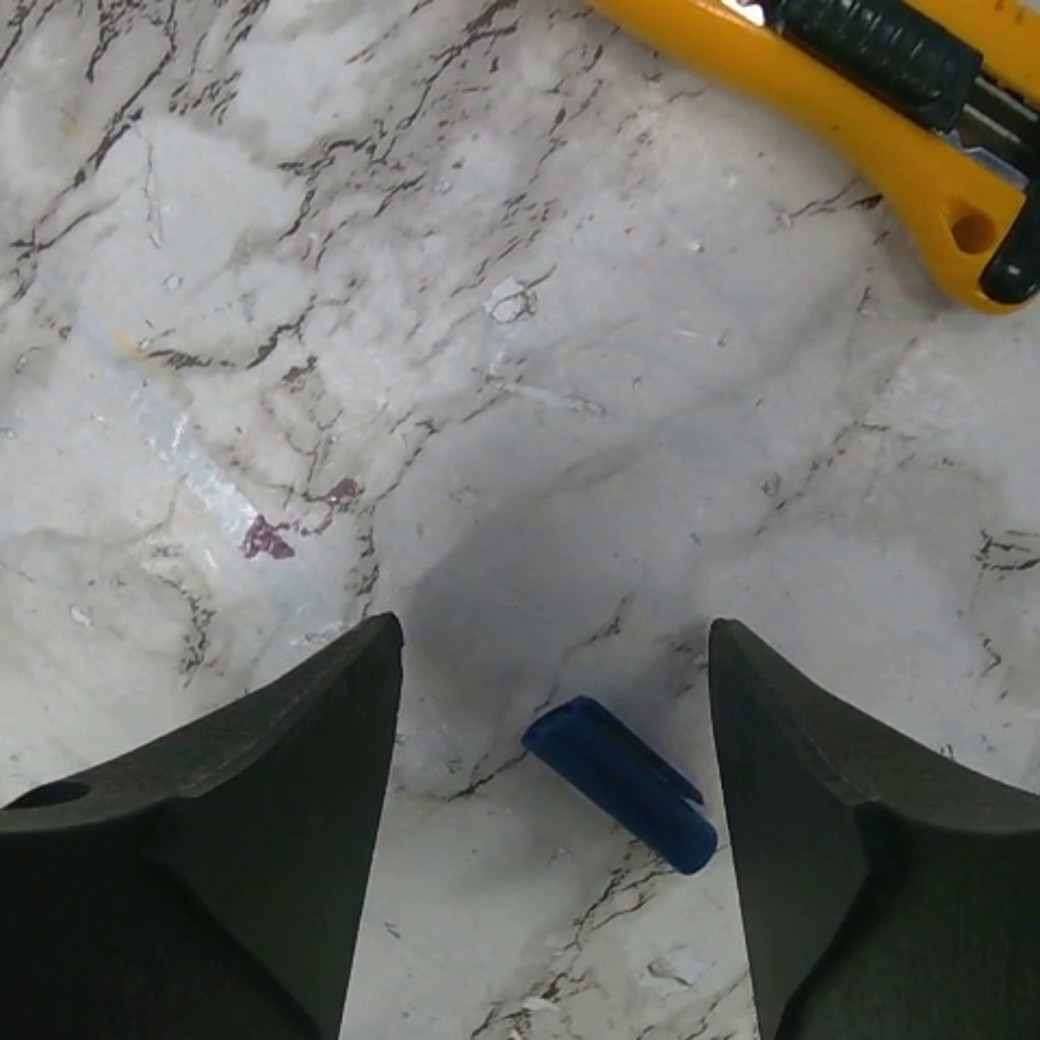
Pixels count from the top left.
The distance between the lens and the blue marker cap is 15.7 cm.
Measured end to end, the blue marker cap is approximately 4.3 cm.
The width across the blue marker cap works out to 1.5 cm.
